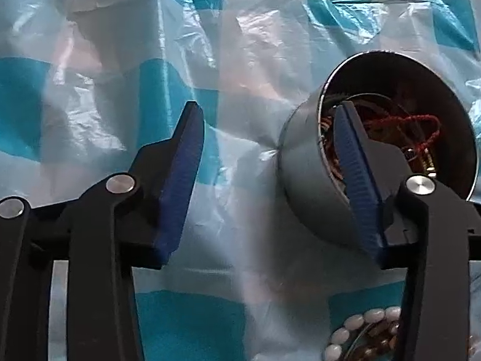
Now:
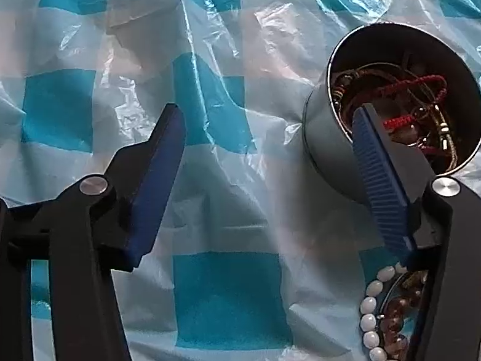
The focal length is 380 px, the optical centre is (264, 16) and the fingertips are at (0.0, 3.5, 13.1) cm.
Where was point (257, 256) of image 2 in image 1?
[219, 301]
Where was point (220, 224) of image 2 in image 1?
[181, 264]
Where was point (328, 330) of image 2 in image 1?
out of view
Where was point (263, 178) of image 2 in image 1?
[231, 214]
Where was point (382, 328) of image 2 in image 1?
out of view
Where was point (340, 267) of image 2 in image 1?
[306, 313]
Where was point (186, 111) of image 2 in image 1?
[150, 128]
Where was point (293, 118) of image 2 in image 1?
[267, 143]
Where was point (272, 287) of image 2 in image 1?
[234, 332]
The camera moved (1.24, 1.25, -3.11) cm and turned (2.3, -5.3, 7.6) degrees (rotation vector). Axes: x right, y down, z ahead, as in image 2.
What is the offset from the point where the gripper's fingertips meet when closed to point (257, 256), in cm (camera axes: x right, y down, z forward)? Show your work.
Same point in image 1: (219, 301)
Lens distortion: too large to triangulate
Depth ~ 15.1 cm
Right of the camera ~ -0.3 cm
Down from the camera ~ 11.1 cm
From the fingertips = (right, down, depth) - fingertips = (-0.3, 11.1, 15.1) - (0.0, 3.5, 13.1) = (-0.3, 7.6, 2.0) cm
Between the fingers? no
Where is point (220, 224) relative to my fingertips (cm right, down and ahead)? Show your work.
Same point in image 1: (181, 264)
Lens distortion: too large to triangulate
Depth ~ 16.0 cm
Right of the camera ~ -2.1 cm
Down from the camera ~ 9.8 cm
From the fingertips = (right, down, depth) - fingertips = (-2.1, 9.8, 16.0) - (0.0, 3.5, 13.1) = (-2.1, 6.3, 2.9) cm
Between the fingers? no
